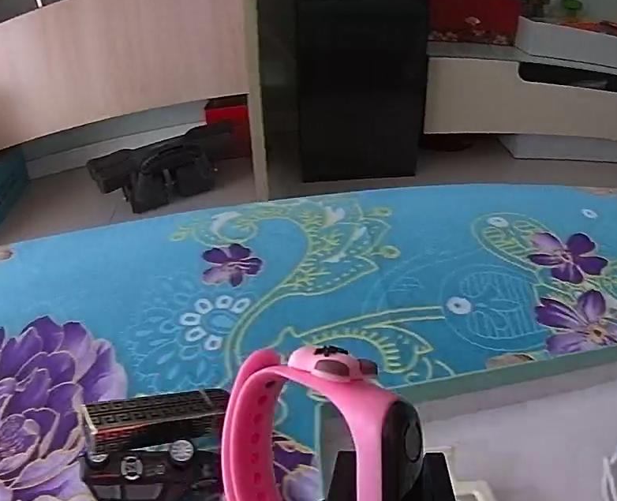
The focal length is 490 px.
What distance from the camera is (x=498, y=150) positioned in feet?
4.865

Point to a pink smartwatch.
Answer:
(329, 477)

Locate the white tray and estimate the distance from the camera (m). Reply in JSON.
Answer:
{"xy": [534, 414], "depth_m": 0.224}

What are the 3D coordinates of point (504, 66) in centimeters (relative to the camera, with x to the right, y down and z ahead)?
(50.7, -52.4, 118.4)

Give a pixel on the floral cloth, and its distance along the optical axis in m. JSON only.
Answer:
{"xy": [21, 351], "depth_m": 0.295}

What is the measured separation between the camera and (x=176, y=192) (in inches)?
48.49

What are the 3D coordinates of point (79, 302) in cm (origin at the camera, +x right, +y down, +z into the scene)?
(-16.9, 3.1, 32.7)

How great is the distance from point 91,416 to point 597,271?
34.0 centimetres

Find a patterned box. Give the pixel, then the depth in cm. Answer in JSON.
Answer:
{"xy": [155, 418], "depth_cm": 20.8}

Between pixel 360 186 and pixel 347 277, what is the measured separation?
1.021 m

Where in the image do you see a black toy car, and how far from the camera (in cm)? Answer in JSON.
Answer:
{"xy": [143, 477], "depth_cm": 19.2}

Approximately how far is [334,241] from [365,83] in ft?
3.098

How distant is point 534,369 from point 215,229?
252 mm

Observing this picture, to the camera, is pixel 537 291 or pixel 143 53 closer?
pixel 537 291

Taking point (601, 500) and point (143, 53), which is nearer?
point (601, 500)

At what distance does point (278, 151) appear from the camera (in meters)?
1.491

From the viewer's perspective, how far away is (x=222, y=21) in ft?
3.984

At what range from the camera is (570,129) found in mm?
1308

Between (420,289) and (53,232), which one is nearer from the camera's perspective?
(420,289)

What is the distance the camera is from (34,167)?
61.02 inches

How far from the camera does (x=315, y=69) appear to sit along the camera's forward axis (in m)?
1.159

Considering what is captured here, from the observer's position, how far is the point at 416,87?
1.198 m
